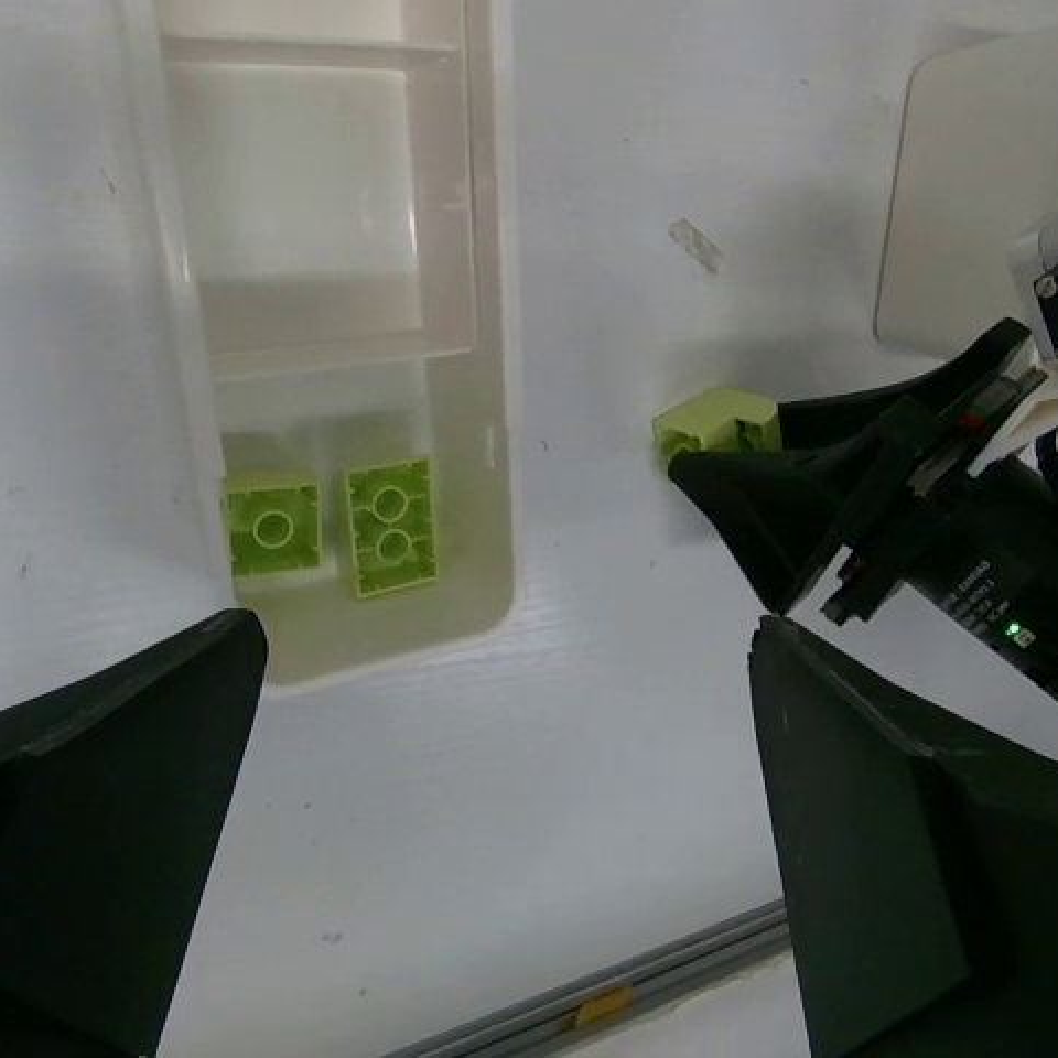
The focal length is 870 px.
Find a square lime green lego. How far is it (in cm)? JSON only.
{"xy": [719, 419], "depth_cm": 36.5}
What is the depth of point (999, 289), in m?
0.35
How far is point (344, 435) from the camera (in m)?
0.31
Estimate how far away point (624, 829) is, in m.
0.45
